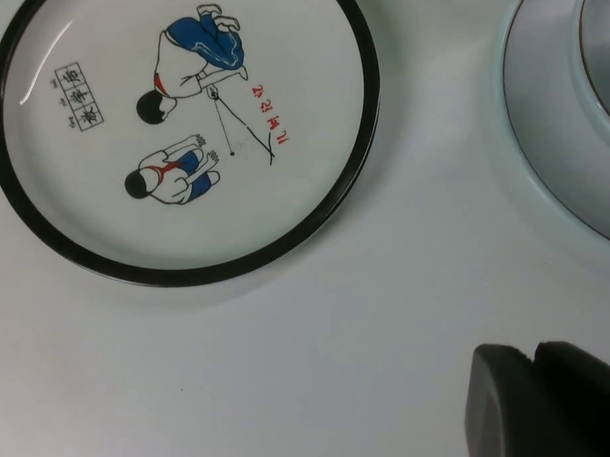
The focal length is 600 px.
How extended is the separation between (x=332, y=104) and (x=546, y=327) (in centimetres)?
14.6

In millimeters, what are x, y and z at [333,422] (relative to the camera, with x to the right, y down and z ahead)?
(13, 88, 273)

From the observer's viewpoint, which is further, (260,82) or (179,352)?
(260,82)

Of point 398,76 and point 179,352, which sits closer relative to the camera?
point 179,352

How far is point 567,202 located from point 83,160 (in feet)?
0.759

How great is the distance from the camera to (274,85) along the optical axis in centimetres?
30.4

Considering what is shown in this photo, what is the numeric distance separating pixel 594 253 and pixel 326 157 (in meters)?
0.134

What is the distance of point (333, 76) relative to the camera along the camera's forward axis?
29.9 centimetres

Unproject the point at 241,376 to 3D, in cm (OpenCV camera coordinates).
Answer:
(-2.9, 6.9, 27.9)

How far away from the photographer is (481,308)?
0.284m

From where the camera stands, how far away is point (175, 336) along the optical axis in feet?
0.929

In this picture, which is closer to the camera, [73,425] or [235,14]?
[73,425]

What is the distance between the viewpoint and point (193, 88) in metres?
0.305

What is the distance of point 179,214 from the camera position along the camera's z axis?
0.290 m

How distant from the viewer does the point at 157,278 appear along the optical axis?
26.6 cm

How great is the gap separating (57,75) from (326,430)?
0.720ft

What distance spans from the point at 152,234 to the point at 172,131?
5.3 cm

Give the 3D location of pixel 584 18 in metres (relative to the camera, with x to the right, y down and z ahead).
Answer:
(0.123, -0.092, 0.271)

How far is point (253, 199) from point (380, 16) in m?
0.120

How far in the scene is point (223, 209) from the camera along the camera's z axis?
11.44 inches

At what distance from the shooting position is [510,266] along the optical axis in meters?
0.289
